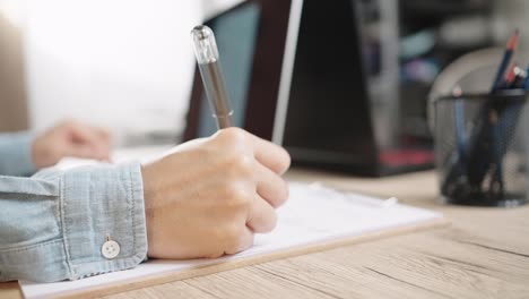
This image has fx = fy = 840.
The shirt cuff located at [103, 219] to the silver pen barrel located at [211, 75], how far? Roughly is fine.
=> about 153 mm
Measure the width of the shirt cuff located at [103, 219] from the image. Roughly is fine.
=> about 73 mm
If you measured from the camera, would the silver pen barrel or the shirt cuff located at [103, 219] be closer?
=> the shirt cuff
